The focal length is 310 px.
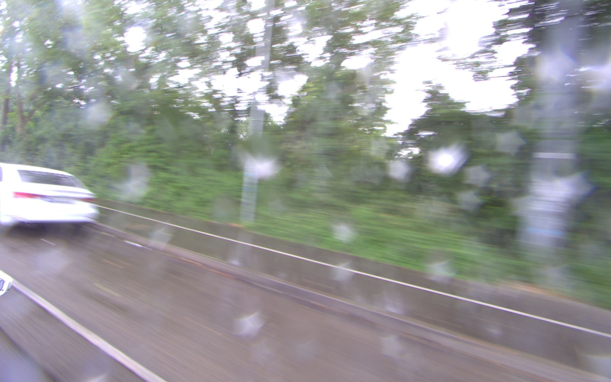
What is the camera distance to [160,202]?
41.4ft

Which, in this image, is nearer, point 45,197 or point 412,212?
point 45,197

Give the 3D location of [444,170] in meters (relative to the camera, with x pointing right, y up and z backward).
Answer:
(4.26, 0.87, -9.75)

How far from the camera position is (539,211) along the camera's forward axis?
7.18m

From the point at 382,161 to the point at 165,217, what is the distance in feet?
30.3

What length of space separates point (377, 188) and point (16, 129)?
29655 mm

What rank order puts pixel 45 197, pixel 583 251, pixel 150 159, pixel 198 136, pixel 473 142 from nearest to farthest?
pixel 45 197, pixel 583 251, pixel 473 142, pixel 150 159, pixel 198 136

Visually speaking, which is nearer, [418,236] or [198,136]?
[418,236]

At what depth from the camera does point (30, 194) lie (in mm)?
5847

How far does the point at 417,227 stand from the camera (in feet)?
26.6

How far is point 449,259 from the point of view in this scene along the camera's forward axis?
7.12 metres

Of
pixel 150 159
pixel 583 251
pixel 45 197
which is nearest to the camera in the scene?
pixel 45 197

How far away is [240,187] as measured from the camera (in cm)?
1210

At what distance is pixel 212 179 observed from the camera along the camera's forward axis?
1231 cm

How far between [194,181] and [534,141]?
11.3 m

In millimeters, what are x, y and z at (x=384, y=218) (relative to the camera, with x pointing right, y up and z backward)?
(2253, -521, -9157)

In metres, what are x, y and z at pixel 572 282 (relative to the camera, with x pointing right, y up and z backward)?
(5.62, -1.69, -6.63)

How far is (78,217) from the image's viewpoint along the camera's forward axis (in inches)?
274

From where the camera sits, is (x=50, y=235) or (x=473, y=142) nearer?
(x=50, y=235)

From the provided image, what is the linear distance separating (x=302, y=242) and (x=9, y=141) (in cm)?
2928

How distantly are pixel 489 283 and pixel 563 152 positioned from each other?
333 centimetres

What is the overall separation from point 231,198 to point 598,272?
33.7ft

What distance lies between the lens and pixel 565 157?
24.2ft
